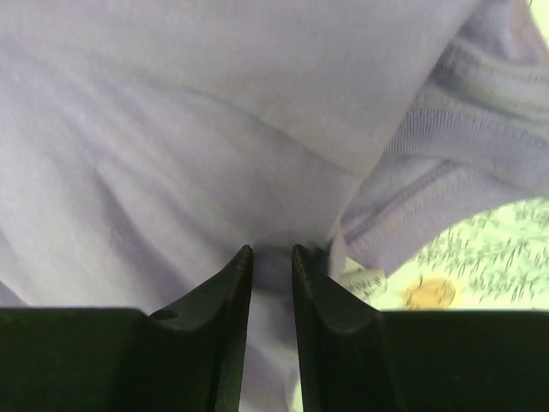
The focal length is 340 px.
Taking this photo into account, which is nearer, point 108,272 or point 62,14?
point 62,14

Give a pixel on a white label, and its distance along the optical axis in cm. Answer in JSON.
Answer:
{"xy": [360, 279], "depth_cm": 15.3}

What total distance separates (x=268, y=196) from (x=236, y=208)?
0.015m

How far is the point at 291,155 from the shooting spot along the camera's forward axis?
0.135 m

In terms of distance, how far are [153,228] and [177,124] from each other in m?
0.048

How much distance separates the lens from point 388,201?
0.458 ft

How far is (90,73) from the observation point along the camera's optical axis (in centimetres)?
13.4

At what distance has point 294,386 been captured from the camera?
16.9 centimetres

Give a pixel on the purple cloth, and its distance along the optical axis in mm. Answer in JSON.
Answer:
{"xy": [171, 129], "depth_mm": 136}

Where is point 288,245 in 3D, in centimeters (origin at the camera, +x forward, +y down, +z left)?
(14.6, 1.5, -0.6)

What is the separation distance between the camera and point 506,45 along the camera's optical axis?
0.367 feet

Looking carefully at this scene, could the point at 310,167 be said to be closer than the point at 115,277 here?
Yes

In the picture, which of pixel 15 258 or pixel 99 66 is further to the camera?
pixel 15 258

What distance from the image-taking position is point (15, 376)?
30 millimetres

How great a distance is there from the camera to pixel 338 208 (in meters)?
0.138

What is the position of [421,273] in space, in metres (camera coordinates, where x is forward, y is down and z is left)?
(0.150, 0.028, -0.066)

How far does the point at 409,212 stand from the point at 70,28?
0.152 m

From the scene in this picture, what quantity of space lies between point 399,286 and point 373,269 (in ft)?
0.052

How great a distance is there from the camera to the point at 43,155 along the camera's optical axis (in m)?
0.144
